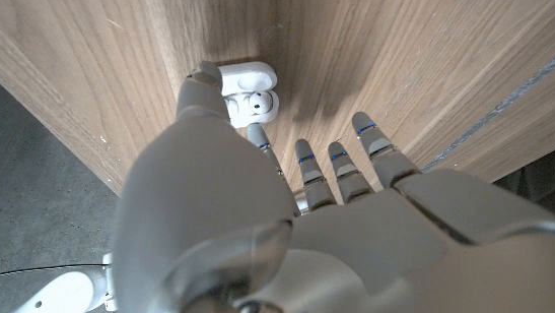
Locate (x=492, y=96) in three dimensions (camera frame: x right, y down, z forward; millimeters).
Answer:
(240, -62, 249)

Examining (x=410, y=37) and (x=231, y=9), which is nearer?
(x=231, y=9)

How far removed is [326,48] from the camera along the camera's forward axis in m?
0.168

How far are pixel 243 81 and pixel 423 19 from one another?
5.39 inches

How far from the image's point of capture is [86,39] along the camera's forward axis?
13.7 centimetres

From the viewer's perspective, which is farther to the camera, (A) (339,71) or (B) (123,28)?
(A) (339,71)

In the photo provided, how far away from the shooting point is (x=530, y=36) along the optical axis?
0.188 m

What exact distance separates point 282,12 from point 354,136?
0.168 m

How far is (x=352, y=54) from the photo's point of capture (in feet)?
0.577

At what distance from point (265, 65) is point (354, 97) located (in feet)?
0.329

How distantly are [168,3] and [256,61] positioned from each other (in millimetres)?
60

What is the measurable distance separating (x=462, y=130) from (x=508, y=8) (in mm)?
171

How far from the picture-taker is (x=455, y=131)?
0.300 metres

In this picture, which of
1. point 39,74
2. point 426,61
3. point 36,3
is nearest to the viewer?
point 36,3

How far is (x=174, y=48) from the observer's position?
150mm

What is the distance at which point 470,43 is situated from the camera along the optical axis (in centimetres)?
18.4

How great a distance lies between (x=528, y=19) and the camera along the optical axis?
0.574 ft

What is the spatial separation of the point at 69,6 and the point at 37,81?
0.217 ft

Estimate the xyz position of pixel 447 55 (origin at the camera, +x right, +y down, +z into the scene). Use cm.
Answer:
(14.7, -8.0, 19.2)

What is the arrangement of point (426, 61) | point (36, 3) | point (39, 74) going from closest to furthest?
point (36, 3)
point (39, 74)
point (426, 61)

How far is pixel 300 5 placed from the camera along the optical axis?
14.0cm

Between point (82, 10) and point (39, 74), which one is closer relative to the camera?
point (82, 10)

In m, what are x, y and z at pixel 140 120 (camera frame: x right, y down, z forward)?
(-0.119, -0.029, 0.197)
